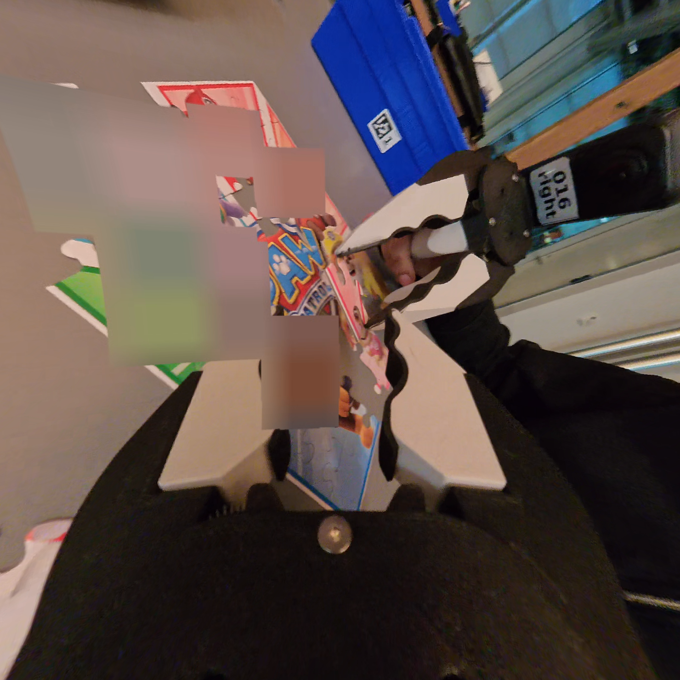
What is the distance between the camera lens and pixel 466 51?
4.193 ft

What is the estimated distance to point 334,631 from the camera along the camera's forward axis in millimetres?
40

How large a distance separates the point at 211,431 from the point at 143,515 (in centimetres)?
2.1

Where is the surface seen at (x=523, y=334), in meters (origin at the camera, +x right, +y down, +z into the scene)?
(1.906, -0.053, 2.961)

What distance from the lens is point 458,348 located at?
0.400m

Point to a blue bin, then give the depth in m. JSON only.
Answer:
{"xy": [386, 92], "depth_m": 0.357}

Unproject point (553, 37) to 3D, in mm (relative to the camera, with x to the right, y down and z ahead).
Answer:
(3294, -4672, 4404)

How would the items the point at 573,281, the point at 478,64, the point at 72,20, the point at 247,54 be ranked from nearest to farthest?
the point at 72,20
the point at 247,54
the point at 478,64
the point at 573,281

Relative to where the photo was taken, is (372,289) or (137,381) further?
(372,289)

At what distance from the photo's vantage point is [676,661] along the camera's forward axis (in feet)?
0.597

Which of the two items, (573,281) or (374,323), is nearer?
(374,323)

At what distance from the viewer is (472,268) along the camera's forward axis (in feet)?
0.635

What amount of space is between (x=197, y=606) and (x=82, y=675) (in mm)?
14

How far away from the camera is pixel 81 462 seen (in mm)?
96

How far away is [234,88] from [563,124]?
2884 mm

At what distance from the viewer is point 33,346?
0.095m

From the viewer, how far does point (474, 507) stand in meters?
0.058

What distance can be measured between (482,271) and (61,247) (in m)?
0.225
